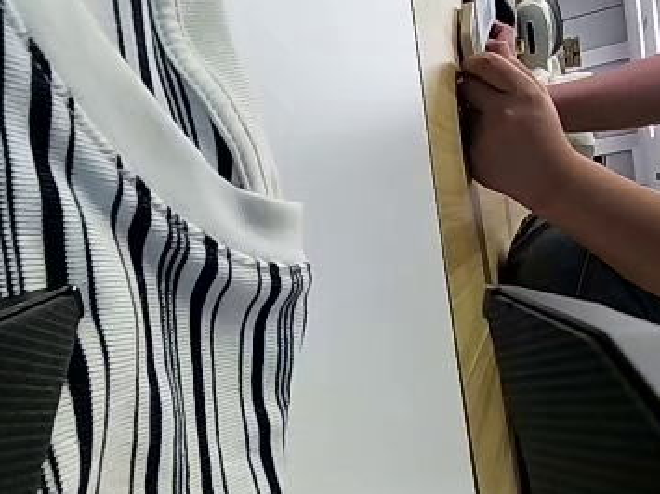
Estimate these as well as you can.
<question>Not the pixel distance, the real one: how far is the surface at column 175, row 335 from the surface at column 183, row 325 in metres?</question>
<answer>0.003 m.</answer>
<question>Would you say the surface at column 116, row 357 lies more than 0.3 m from where the camera is?</question>
<answer>Nope.</answer>
<question>Which one is deeper in the image, the surface at column 175, row 335 or the surface at column 58, row 286?</question>
<answer>The surface at column 175, row 335.</answer>
<question>Need to know the nearer one: the surface at column 142, row 54 or the surface at column 36, row 117.</question>
<answer>The surface at column 36, row 117.</answer>
